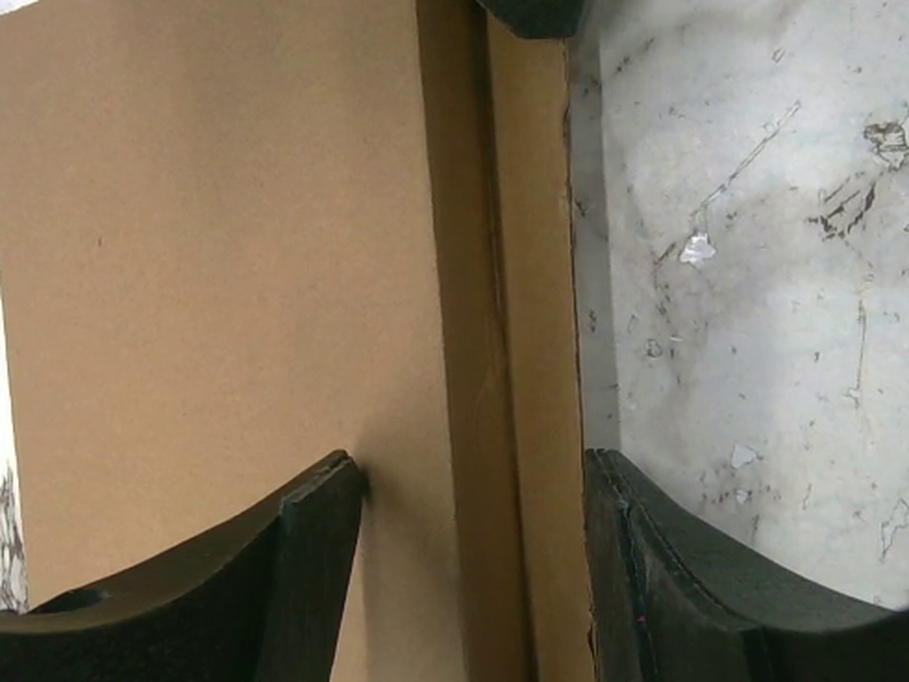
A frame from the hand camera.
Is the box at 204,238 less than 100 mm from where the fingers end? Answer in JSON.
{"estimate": true}
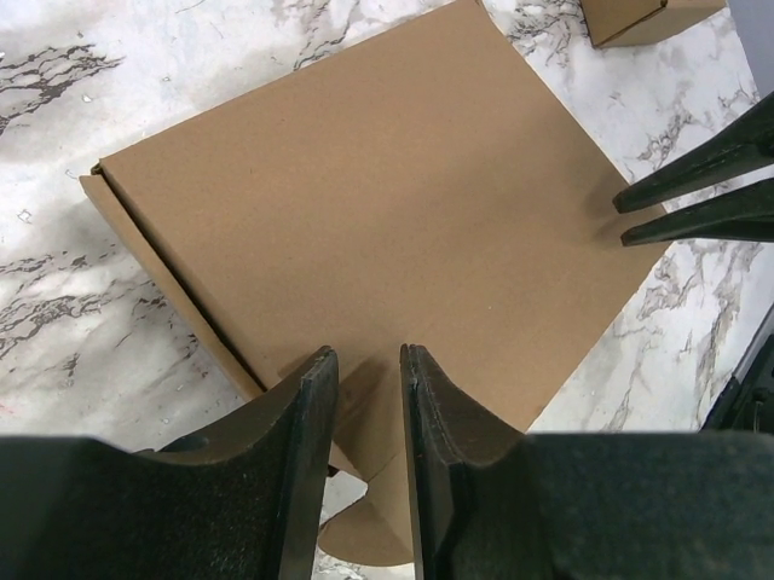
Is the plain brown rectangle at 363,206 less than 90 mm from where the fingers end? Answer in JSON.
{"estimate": true}
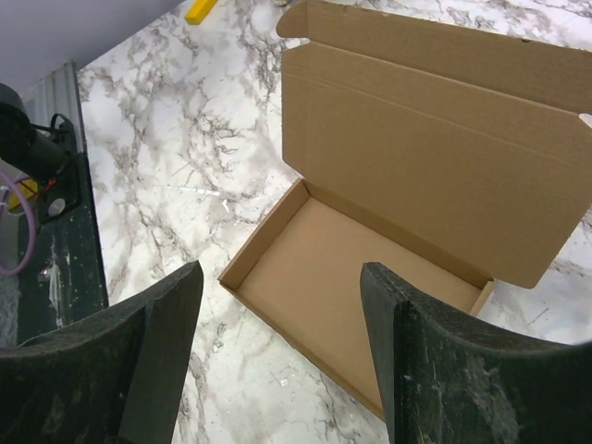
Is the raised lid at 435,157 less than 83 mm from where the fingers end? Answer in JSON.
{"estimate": false}
